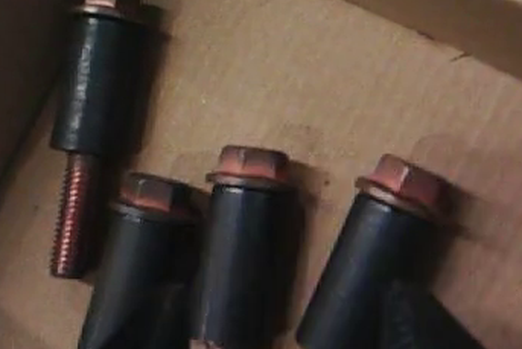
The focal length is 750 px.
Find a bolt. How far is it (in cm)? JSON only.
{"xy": [385, 235], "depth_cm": 15.1}
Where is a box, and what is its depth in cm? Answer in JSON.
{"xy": [335, 38], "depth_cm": 18.2}
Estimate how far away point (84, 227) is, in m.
0.188
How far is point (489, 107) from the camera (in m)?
0.166
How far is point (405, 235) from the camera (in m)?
0.152
